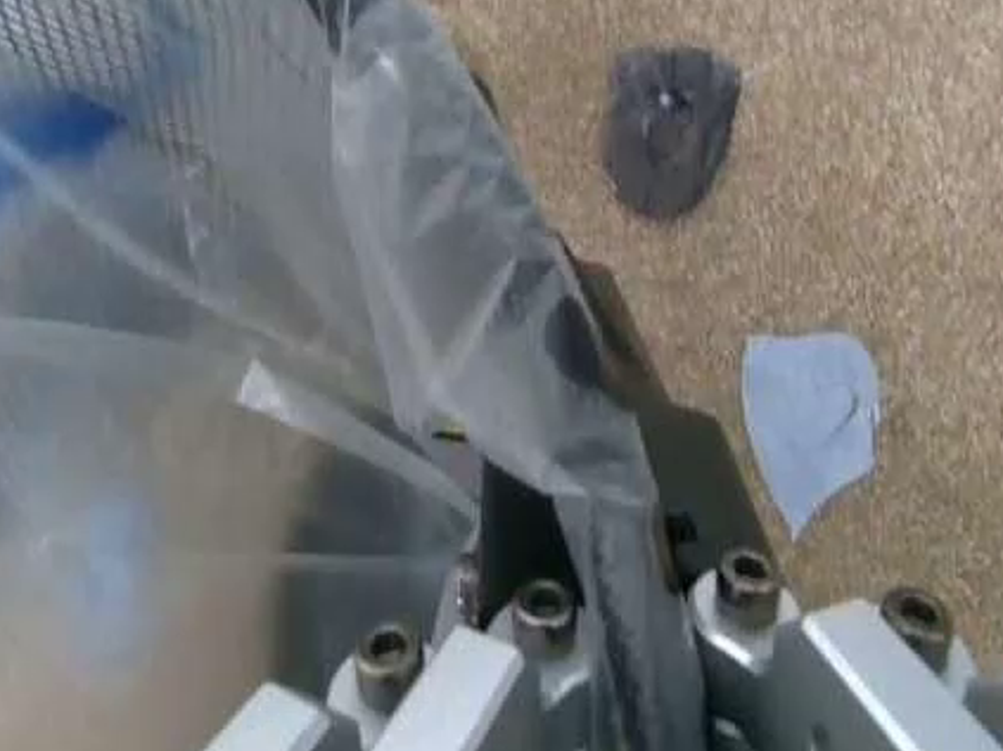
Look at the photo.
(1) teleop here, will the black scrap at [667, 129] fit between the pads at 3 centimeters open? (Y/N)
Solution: N.
